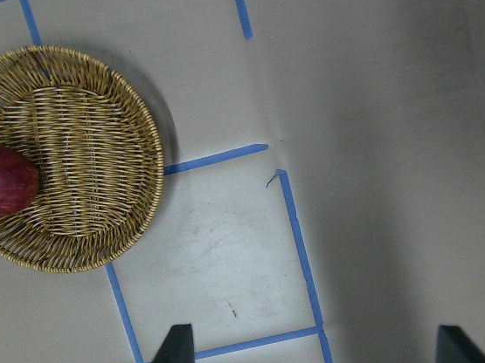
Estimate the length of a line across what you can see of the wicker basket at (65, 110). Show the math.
True size ≈ 24.2 cm
Opposite edges: (77, 51), (77, 270)
Size in pixels = 270 - 51 = 219 px
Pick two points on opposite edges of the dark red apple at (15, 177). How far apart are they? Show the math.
True size ≈ 6.7 cm
Opposite edges: (15, 151), (15, 212)
Size in pixels = 212 - 151 = 61 px
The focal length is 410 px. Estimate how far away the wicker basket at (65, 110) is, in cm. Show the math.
Depth = focal length * true size / size in pixels = 410 * 24.2 / 219 = 45.3 cm
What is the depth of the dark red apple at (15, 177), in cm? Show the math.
Depth = focal length * true size / size in pixels = 410 * 6.7 / 61 = 45.0 cm
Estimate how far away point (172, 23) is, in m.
0.453
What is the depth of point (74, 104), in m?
0.468
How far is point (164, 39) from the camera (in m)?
0.456
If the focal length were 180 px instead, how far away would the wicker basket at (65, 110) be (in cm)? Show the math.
Depth = focal length * true size / size in pixels = 180 * 24.2 / 219 = 19.9 cm
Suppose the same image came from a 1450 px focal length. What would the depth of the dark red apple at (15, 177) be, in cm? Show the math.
Depth = focal length * true size / size in pixels = 1450 * 6.7 / 61 = 159.3 cm
